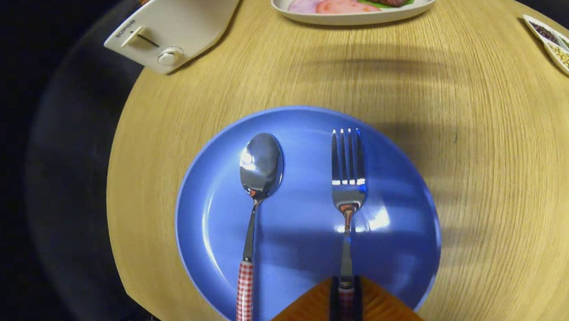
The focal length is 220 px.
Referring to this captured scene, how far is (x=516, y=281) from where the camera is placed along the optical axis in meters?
0.080

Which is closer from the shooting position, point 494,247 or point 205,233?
point 494,247

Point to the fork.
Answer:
(348, 188)

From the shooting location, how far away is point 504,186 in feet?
0.358

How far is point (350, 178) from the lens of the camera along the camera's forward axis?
14.9 cm

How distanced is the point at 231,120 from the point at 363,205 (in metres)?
0.159

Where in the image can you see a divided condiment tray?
(563, 55)

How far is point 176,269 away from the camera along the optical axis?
233 mm

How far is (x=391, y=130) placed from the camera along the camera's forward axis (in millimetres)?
159

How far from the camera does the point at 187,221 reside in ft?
0.624

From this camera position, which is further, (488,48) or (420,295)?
(488,48)

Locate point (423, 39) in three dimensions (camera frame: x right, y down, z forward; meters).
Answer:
(0.124, -0.152, 0.162)

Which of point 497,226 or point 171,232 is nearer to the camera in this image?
point 497,226

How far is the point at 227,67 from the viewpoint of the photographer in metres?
0.247

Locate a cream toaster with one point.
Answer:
(176,19)

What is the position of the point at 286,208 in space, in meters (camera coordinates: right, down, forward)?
(0.000, 0.043, 0.174)

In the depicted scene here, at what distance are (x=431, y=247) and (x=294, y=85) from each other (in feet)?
0.633

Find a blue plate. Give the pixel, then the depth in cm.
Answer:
(402, 236), 12.9 cm

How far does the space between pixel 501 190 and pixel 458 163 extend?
0.049 m

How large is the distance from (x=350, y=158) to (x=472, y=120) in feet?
0.369

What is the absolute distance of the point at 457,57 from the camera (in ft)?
0.474

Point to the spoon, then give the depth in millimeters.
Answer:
(259, 171), 180 millimeters
